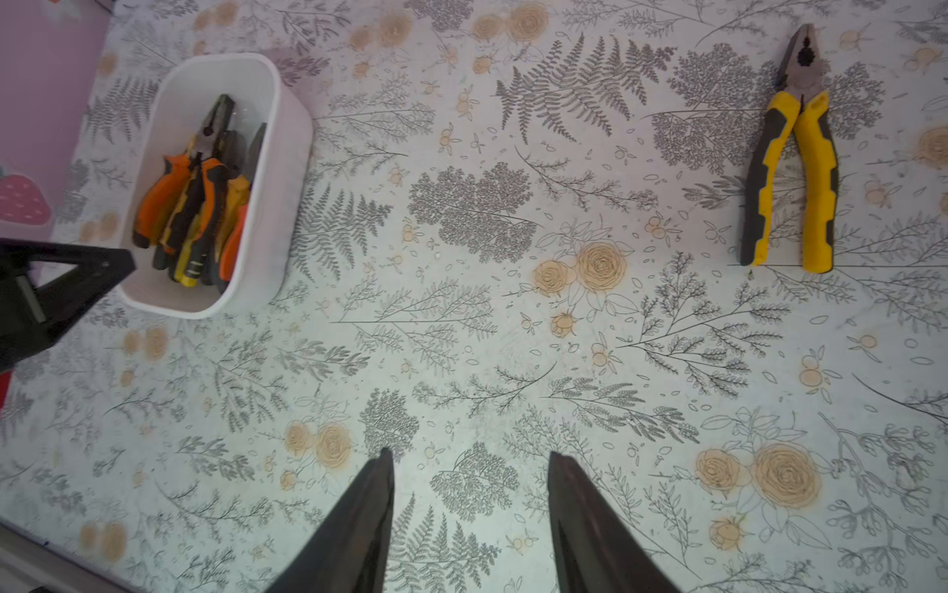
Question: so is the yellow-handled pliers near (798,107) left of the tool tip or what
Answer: No.

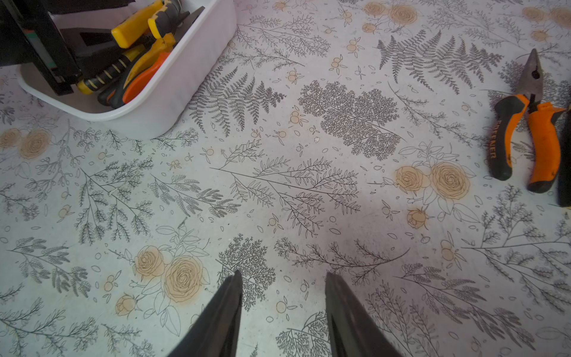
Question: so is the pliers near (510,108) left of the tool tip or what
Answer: No.

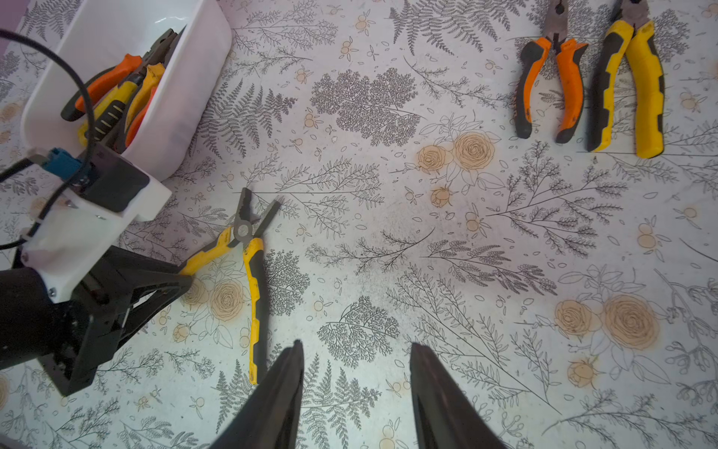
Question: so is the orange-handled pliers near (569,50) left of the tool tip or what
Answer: No.

